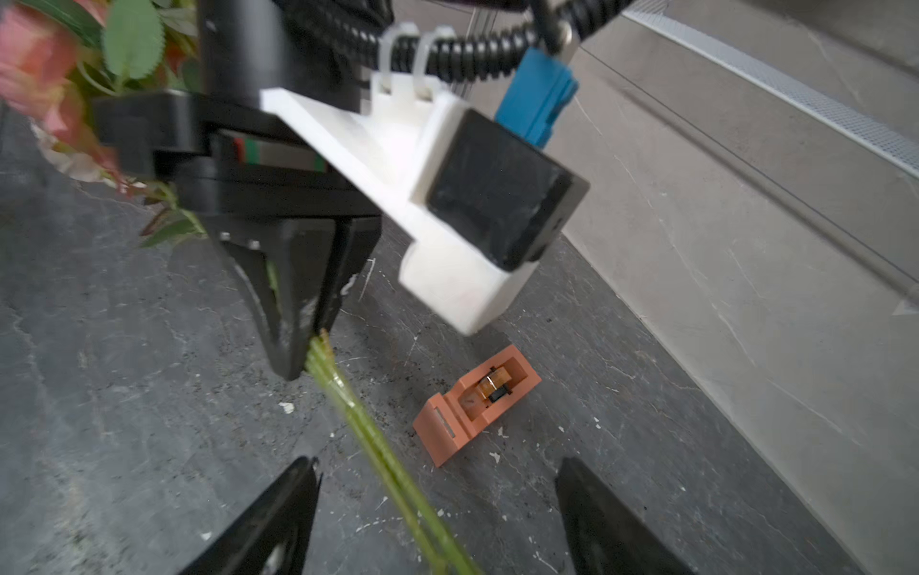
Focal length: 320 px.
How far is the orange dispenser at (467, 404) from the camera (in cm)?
29.4
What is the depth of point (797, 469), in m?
0.416
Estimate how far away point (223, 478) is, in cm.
23.8
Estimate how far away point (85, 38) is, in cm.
15.9
